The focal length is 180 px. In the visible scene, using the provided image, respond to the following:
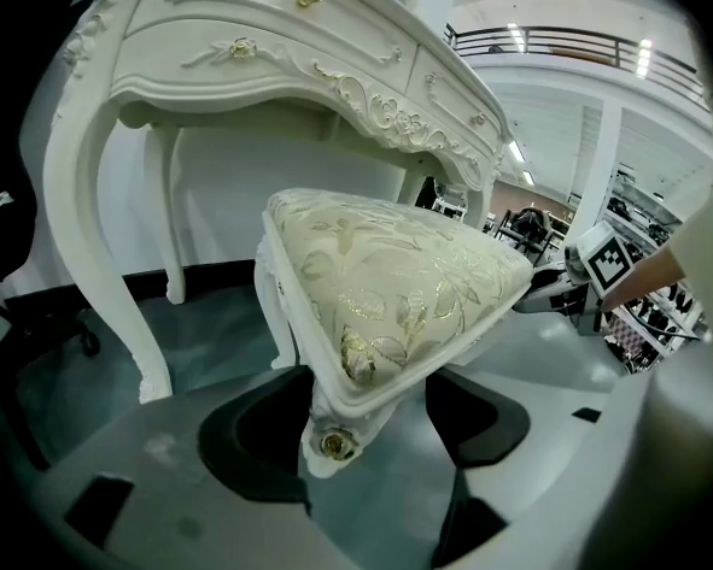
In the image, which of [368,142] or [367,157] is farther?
[367,157]

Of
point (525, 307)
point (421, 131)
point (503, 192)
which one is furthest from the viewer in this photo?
point (503, 192)

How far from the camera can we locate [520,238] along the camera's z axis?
120.8cm

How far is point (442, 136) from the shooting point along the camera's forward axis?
0.278 meters

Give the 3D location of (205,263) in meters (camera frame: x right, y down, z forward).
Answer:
(-0.534, -0.072, 0.546)

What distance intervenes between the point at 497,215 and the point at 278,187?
7.038 metres

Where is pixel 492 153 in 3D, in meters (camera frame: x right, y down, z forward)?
(0.372, -0.363, 0.355)

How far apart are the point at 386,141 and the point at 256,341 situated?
0.569 meters

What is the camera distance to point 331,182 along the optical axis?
63.1 centimetres

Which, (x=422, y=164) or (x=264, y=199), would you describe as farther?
(x=422, y=164)

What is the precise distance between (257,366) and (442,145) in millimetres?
663

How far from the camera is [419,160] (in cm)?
63.4

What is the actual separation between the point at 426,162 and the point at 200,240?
0.889m

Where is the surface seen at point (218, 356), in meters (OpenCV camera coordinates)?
(-0.363, 0.189, 0.406)

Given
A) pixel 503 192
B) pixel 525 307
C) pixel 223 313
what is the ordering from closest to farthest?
pixel 525 307 → pixel 223 313 → pixel 503 192

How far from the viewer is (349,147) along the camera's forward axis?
532mm

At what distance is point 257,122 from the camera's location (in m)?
0.378

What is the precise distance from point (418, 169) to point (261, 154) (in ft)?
1.964

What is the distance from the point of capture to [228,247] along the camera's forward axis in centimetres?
56.6

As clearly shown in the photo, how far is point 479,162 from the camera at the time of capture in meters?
0.348

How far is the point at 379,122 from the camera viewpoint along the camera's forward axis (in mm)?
216

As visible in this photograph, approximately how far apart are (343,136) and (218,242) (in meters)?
0.547

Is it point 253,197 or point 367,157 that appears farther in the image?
point 367,157
